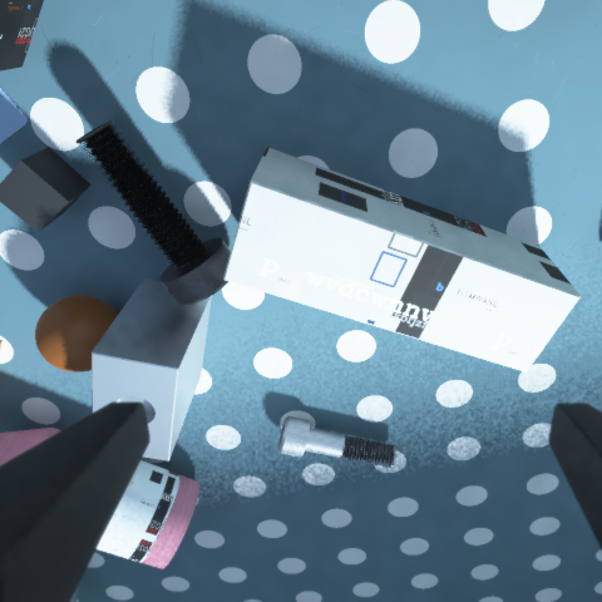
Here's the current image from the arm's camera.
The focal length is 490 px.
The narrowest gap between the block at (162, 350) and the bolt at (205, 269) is 6 millimetres.
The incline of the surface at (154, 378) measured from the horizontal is 0 degrees.
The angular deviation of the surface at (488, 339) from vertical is 90 degrees.
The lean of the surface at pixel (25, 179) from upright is 90 degrees.
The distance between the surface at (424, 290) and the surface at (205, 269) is 106 millimetres.
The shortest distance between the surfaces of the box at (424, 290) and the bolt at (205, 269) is 6 millimetres.
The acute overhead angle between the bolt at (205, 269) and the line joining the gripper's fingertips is 63 degrees.
